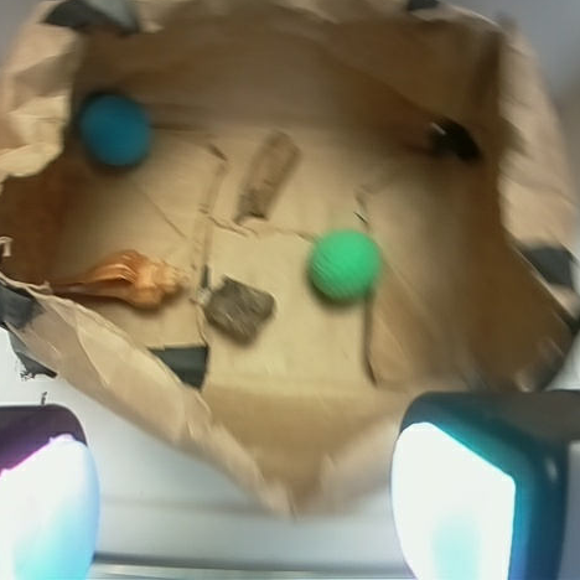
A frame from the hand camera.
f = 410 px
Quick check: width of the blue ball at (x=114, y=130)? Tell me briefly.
Somewhere near 4.3 centimetres.
